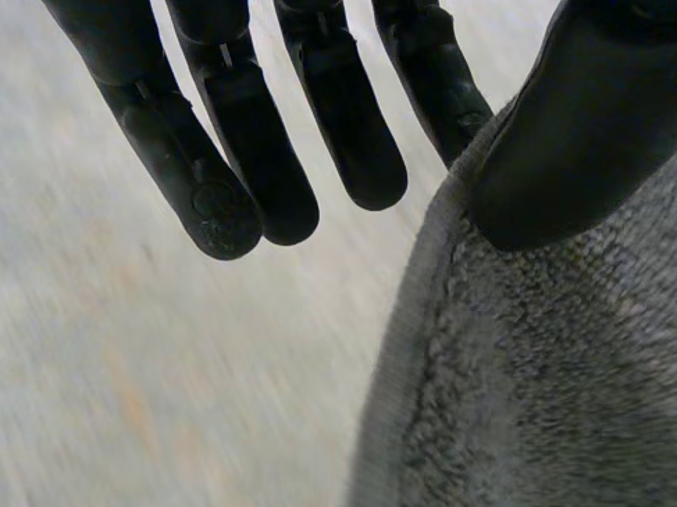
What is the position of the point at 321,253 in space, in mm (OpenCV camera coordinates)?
(-18, 0, 606)

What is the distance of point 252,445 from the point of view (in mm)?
522

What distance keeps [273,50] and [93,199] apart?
11.87 inches

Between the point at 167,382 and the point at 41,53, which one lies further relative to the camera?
the point at 41,53

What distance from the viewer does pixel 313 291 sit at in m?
0.59

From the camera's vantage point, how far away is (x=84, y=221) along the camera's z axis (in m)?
0.64

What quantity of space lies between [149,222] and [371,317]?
0.28 m

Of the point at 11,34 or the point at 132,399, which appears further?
the point at 11,34

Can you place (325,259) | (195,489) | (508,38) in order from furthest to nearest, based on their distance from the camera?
(508,38) > (325,259) > (195,489)

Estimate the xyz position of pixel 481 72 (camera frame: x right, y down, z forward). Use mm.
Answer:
(190, -240, 709)

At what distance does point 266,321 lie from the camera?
1.886 ft

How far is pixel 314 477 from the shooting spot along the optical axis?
1.662 feet

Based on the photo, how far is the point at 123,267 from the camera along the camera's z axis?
61.0cm

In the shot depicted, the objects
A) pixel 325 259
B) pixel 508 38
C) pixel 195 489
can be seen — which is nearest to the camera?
pixel 195 489

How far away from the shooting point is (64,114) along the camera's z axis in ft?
2.32

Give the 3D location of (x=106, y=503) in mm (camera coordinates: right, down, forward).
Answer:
(-208, 226, 507)

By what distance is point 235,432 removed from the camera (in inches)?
20.79

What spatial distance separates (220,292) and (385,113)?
302 mm

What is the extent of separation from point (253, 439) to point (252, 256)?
19.3 centimetres

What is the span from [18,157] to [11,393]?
28.9 cm

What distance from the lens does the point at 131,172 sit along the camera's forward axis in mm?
664

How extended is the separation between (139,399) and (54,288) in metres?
0.16

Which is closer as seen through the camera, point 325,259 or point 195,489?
point 195,489
